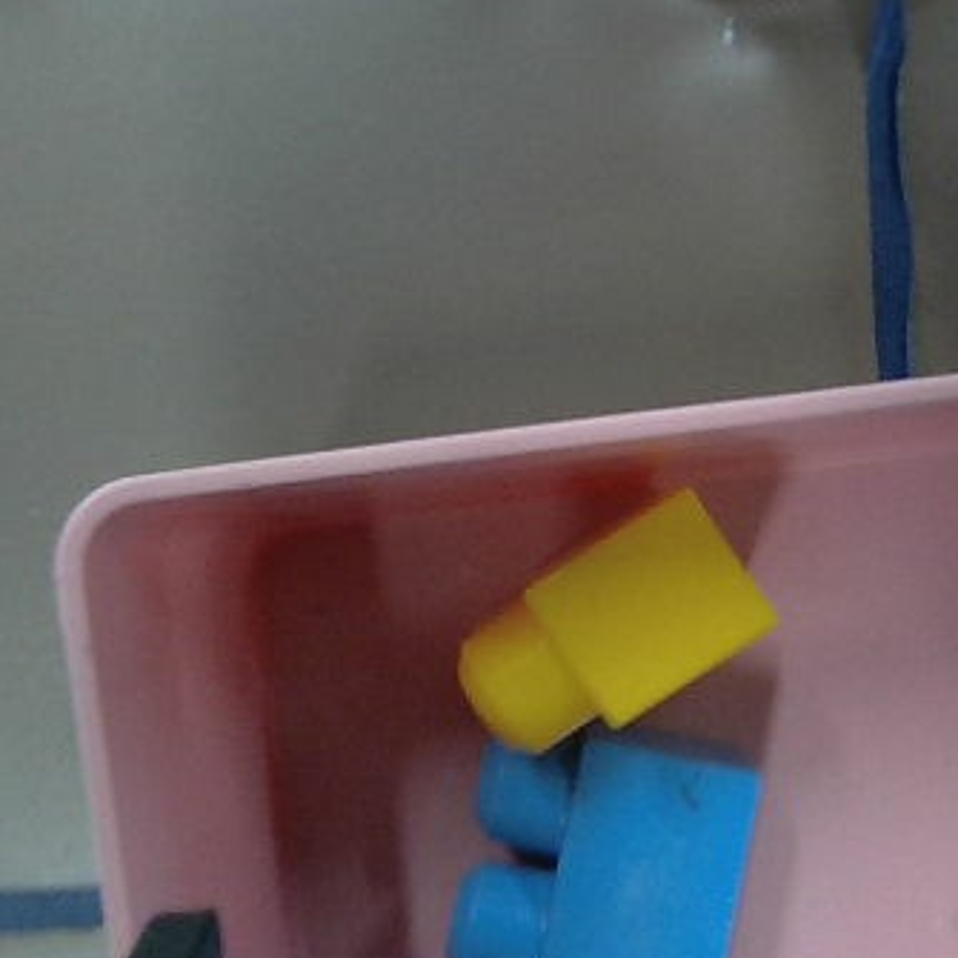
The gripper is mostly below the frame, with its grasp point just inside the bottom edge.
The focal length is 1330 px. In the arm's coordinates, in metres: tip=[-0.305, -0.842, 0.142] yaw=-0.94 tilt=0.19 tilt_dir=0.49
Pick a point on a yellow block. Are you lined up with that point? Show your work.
Yellow block: pixel (656, 601)
Spot straight below the gripper: (585, 773)
Error right in the image ~ 0.012 m
Error up in the image ~ 0.037 m
Image right, in the arm's axes = (cos(yaw), sin(yaw)) = (cos(-0.94), sin(-0.94)) = (0.590, -0.808)
Image up, in the arm's axes = (-sin(yaw), cos(yaw)) = (0.808, 0.590)
Move = error right * image right + error up * image up = 0.012 * (0.590, -0.808) + 0.037 * (0.808, 0.590) = (0.037, 0.012) m
Target = tip + move = (-0.305, -0.842) + (0.037, 0.012) = (-0.268, -0.830) m
Length of the move = sqrt(0.037**2 + 0.012**2) = 0.039 m
Lined up (within 0.02 m)? 0.039 >= 0.02, so no
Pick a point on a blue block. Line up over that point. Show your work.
Blue block: pixel (613, 939)
Spot straight below the gripper: (585, 773)
Error right in the image ~ 0.005 m
Error up in the image ~ -0.034 m
Image right, in the arm's axes = (cos(yaw), sin(yaw)) = (cos(-0.94), sin(-0.94)) = (0.590, -0.808)
Image up, in the arm's axes = (-sin(yaw), cos(yaw)) = (0.808, 0.590)
Move = error right * image right + error up * image up = 0.005 * (0.590, -0.808) + (-0.034) * (0.808, 0.590) = (-0.025, -0.024) m
Target = tip + move = (-0.305, -0.842) + (-0.025, -0.024) = (-0.330, -0.866) m
Length of the move = sqrt((-0.025)**2 + (-0.024)**2) = 0.035 m
Lined up already (within 0.02 m)? 0.035 >= 0.02, so no
